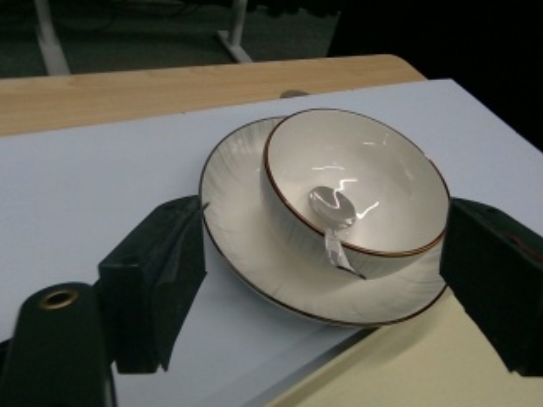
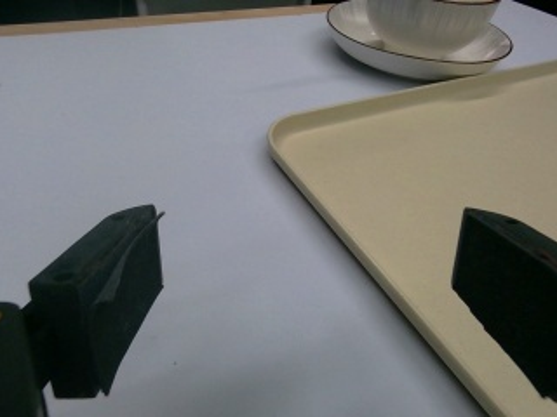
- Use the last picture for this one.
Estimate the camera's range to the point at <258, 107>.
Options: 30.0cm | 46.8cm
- 30.0cm
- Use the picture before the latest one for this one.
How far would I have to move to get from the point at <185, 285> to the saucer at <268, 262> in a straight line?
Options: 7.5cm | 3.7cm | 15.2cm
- 15.2cm
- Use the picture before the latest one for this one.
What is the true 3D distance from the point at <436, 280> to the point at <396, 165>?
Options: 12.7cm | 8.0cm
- 8.0cm
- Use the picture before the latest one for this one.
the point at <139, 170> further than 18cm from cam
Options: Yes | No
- Yes
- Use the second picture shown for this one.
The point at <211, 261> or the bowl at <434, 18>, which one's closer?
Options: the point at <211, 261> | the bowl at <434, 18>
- the point at <211, 261>
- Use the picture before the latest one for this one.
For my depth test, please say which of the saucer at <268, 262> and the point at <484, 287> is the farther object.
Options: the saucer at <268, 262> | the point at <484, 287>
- the saucer at <268, 262>
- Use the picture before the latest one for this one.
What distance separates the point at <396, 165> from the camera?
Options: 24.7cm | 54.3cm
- 24.7cm
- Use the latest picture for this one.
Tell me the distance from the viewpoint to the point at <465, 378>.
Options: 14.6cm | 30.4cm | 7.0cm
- 14.6cm
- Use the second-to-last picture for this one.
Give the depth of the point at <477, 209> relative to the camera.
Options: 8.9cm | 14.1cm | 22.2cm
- 8.9cm
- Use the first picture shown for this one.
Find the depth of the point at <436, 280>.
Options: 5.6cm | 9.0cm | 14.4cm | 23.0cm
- 23.0cm
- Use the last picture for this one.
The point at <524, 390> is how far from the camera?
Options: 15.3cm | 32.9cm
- 15.3cm
